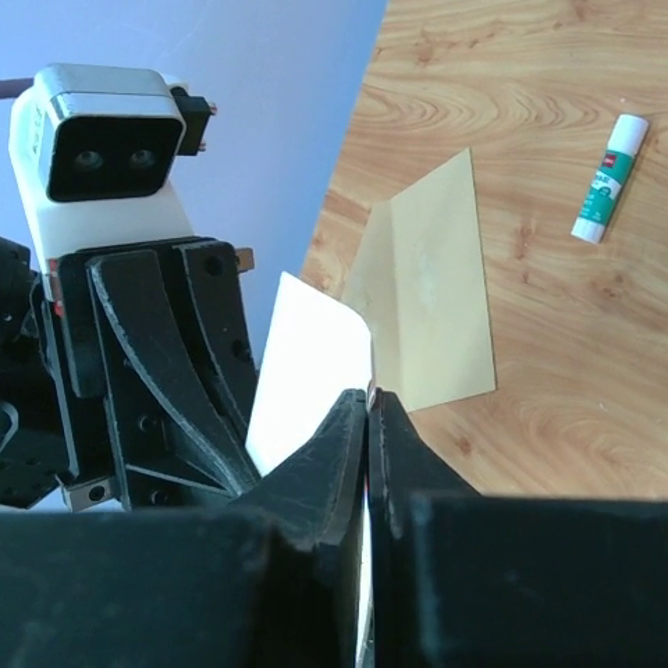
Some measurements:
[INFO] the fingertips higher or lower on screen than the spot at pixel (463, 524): higher
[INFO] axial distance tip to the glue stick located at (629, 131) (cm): 26.6
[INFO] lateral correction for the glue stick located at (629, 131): right
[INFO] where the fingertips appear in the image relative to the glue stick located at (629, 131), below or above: below
